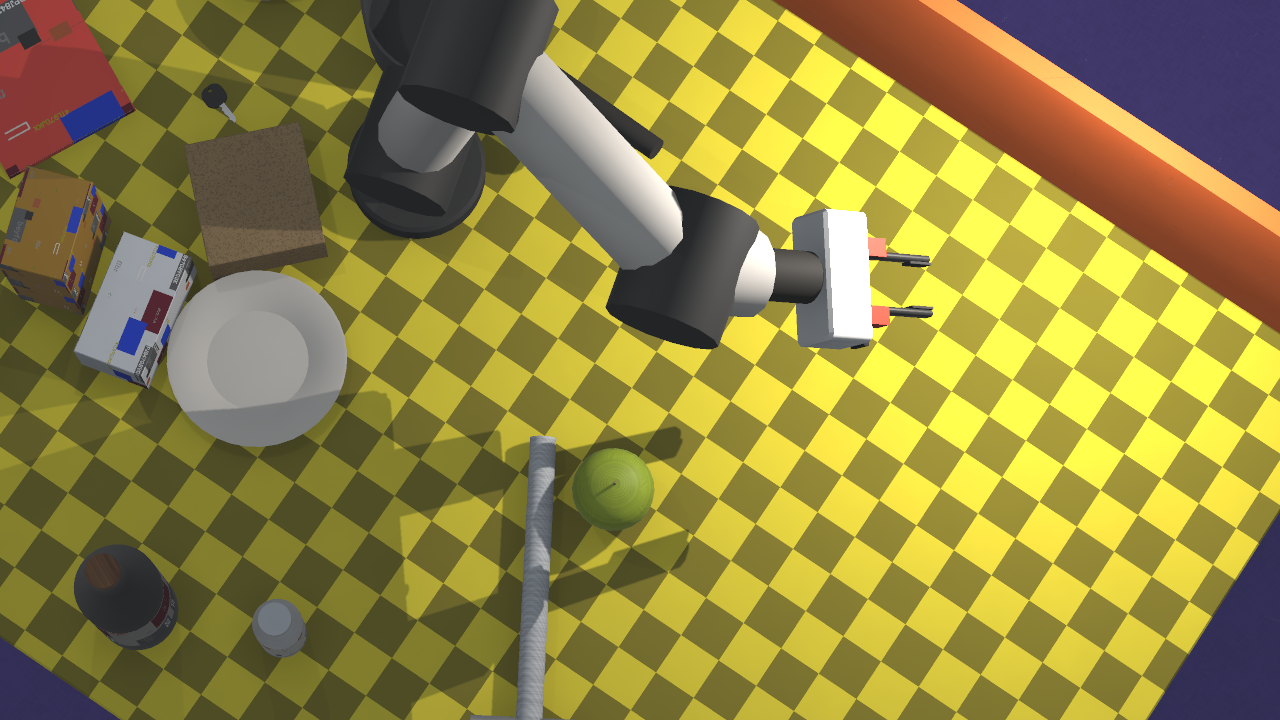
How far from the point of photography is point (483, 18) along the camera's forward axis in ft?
8.837

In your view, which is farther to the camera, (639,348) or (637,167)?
(639,348)

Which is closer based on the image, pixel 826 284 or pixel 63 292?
pixel 826 284

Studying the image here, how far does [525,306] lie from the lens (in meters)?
3.220

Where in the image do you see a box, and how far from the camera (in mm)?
(255,200), 3161 mm

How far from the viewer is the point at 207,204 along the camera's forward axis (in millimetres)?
3158

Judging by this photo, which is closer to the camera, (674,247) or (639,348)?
(674,247)

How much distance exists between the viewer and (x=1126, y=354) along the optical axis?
3239mm

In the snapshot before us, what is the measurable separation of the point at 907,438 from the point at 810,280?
37.1 centimetres

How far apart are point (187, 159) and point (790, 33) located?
60.4cm

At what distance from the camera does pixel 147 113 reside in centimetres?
323.9

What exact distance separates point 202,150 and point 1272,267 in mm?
1023

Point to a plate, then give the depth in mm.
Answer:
[256, 358], 3195 mm

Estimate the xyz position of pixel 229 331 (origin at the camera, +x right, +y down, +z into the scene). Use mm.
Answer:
(-394, -27, 3198)

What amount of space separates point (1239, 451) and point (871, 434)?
358 millimetres

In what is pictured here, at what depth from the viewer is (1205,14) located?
4065 millimetres

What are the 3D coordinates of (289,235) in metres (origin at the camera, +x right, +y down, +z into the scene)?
(-0.332, -0.118, 3.157)

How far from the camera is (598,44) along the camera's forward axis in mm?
3272

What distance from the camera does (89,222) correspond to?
10.172ft
